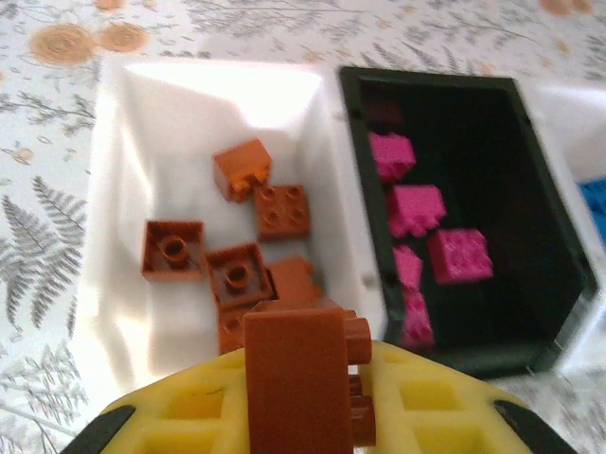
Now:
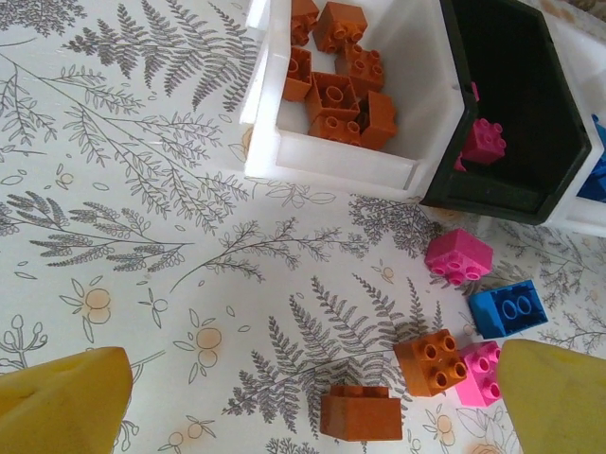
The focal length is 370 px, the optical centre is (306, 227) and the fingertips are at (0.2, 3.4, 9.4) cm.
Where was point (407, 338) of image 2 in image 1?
out of view
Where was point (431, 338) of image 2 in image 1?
out of view
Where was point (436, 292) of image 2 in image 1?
out of view
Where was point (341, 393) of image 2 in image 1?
out of view
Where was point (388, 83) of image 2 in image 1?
[315, 227]
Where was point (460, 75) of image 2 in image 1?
[380, 255]
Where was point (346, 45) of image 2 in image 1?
[254, 191]
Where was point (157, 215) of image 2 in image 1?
out of view
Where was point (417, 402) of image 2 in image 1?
out of view
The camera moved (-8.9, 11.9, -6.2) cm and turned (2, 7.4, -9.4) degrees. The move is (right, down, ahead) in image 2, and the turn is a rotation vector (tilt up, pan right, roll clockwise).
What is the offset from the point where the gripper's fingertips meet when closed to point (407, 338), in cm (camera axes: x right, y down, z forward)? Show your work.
In image 1: out of view, so can't triangulate
Depth ≈ 24.0 cm
Right of the camera = (x - centre x) × depth / focal length = (407 - 306) × 24.0 / 370 = 6.6 cm
Down from the camera = (y - centre y) × depth / focal length = (338 - 227) × 24.0 / 370 = 7.2 cm
Offset = (right, down, depth) - fingertips = (6.6, 7.2, 24.0) - (0.2, 3.4, 9.4) = (6.4, 3.8, 14.6) cm
Between the fingers? no
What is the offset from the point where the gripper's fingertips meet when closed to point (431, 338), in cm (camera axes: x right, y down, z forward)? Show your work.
In image 1: out of view, so can't triangulate
Depth ≈ 22.3 cm
Right of the camera = (x - centre x) × depth / focal length = (431 - 306) × 22.3 / 370 = 7.5 cm
Down from the camera = (y - centre y) × depth / focal length = (338 - 227) × 22.3 / 370 = 6.7 cm
Offset = (right, down, depth) - fingertips = (7.5, 6.7, 22.3) - (0.2, 3.4, 9.4) = (7.3, 3.3, 12.9) cm
Between the fingers? no
